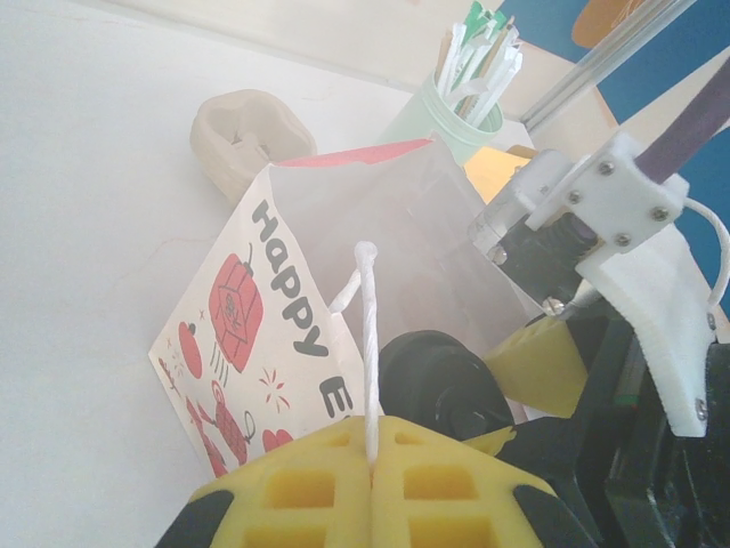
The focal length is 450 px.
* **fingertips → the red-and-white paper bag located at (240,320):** 0.133m
